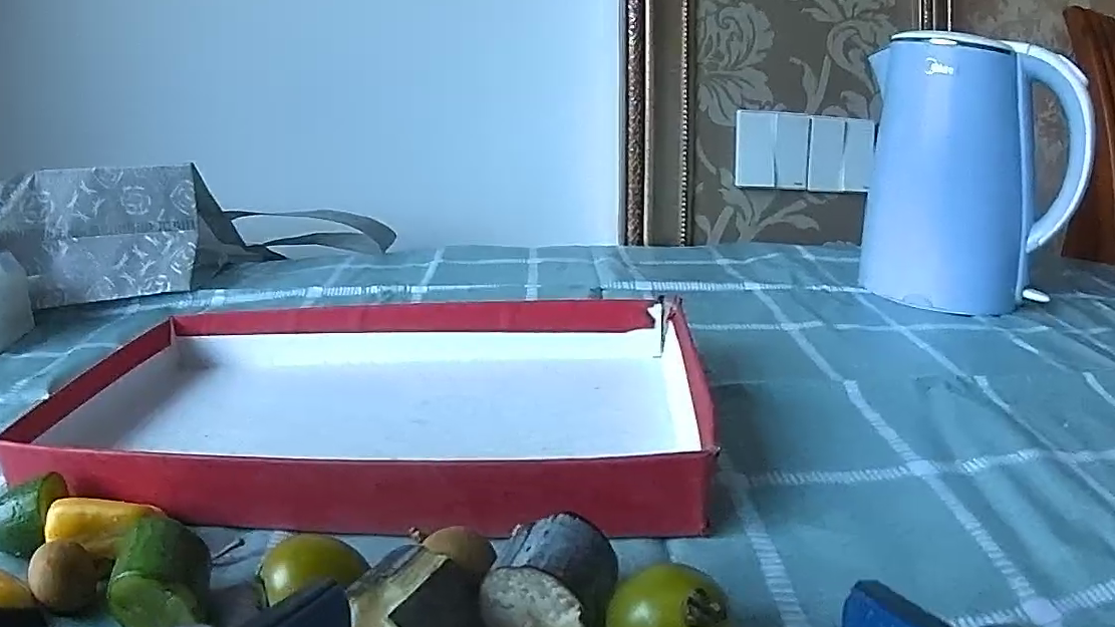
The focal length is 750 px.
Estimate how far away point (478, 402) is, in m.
0.377
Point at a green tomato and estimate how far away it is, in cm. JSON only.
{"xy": [668, 619], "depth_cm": 18.7}
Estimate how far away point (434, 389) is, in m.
0.390
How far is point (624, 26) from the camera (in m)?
0.731
